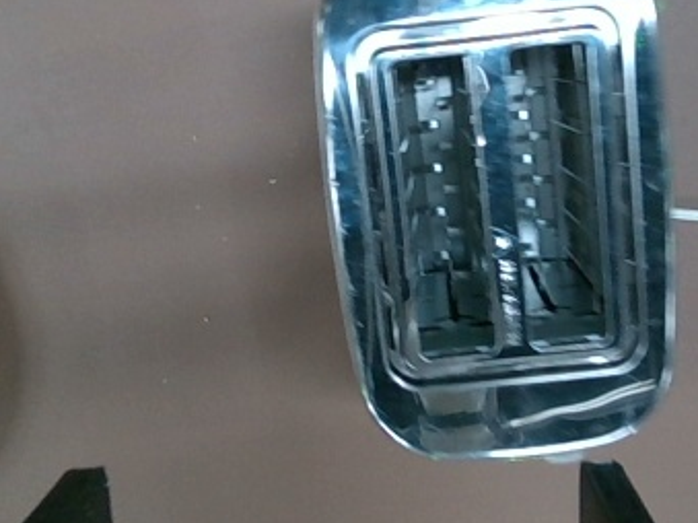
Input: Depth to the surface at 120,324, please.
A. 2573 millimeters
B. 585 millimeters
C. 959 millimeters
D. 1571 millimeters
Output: B
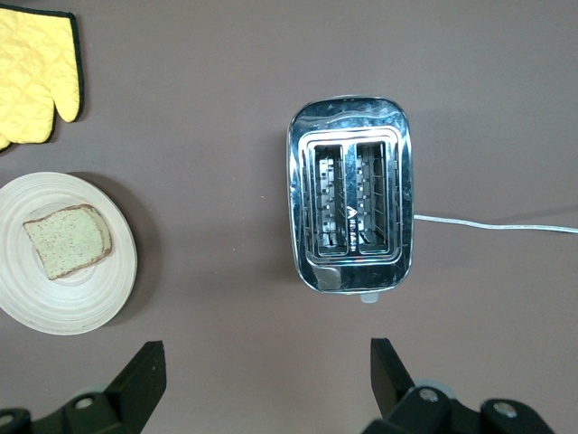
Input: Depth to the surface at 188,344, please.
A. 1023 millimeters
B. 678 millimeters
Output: B
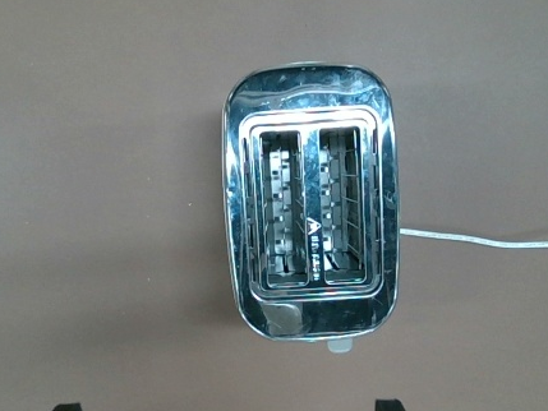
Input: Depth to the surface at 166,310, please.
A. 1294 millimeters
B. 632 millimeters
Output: B
